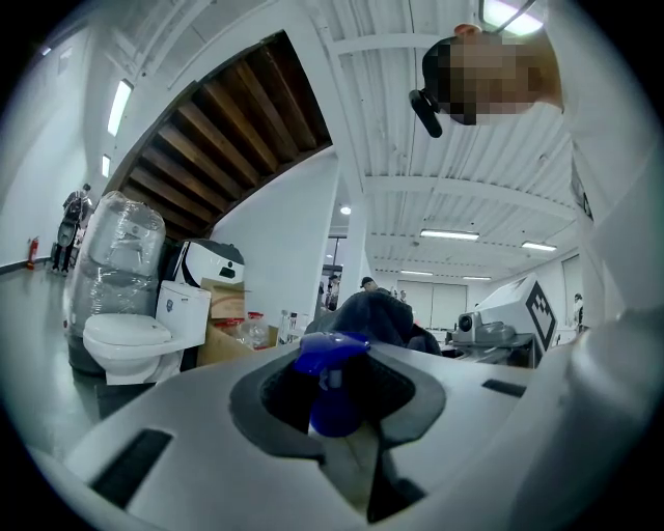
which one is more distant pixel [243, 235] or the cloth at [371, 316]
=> pixel [243, 235]
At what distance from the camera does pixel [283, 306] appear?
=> 1.27m
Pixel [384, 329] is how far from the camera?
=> 0.13m
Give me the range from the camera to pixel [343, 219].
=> 3.61m
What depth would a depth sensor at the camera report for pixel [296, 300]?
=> 1.26m
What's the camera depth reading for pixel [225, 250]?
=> 1.17m
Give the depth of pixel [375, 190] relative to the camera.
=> 2.06m
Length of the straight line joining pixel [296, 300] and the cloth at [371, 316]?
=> 1.20m
